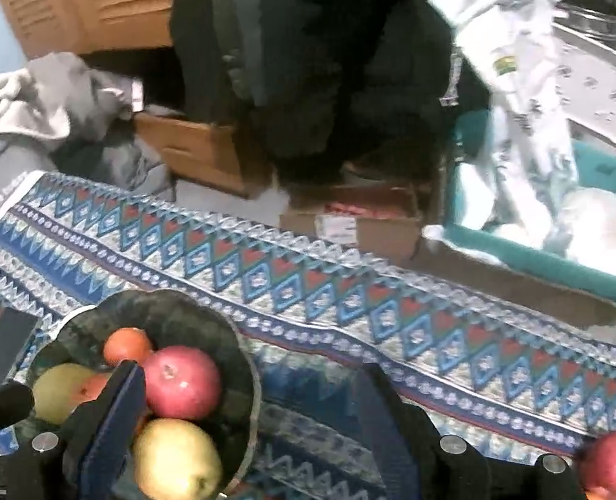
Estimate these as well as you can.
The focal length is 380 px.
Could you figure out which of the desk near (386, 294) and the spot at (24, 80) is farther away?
The spot at (24, 80)
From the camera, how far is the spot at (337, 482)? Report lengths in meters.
0.252 m
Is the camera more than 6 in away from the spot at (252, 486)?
Yes
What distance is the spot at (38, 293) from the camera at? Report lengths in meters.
0.388 m
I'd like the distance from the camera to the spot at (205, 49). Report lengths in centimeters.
53.0 cm
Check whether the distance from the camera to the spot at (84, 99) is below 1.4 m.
Yes
